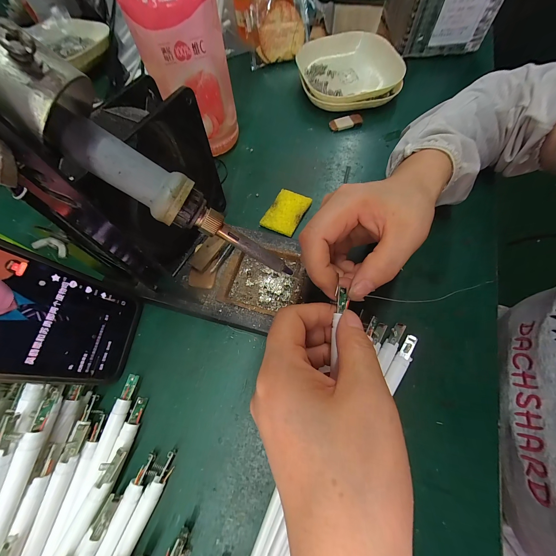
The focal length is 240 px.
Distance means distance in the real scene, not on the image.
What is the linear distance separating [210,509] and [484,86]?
43.9 cm

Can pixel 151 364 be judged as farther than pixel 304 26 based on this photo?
No

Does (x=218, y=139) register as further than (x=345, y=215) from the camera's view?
Yes

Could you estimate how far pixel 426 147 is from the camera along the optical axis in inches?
8.24

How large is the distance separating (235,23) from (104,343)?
0.534m

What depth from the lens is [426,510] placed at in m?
0.167

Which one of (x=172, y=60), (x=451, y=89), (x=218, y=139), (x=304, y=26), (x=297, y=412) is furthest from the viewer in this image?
(x=451, y=89)

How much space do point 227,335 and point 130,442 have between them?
0.104 metres

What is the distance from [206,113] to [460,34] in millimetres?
434

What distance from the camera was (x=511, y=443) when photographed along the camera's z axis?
208mm

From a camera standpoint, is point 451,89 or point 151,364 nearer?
point 151,364

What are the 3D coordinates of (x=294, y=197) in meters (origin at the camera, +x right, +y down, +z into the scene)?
(0.019, -0.094, 0.279)

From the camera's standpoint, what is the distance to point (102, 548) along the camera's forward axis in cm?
15.5

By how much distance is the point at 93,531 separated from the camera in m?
0.156

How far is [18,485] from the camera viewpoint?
0.495ft

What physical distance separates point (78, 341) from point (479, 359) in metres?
0.322

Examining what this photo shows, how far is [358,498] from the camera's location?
0.087 metres

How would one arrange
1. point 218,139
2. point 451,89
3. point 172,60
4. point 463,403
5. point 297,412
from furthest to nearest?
1. point 451,89
2. point 218,139
3. point 172,60
4. point 463,403
5. point 297,412

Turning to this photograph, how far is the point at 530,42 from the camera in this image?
40.8cm

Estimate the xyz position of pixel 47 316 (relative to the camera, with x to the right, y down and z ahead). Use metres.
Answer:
(-0.157, 0.026, 0.164)

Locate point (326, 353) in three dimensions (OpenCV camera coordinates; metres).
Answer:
(0.034, 0.053, 0.169)

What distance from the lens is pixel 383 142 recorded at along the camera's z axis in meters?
0.323

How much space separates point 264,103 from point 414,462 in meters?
0.464
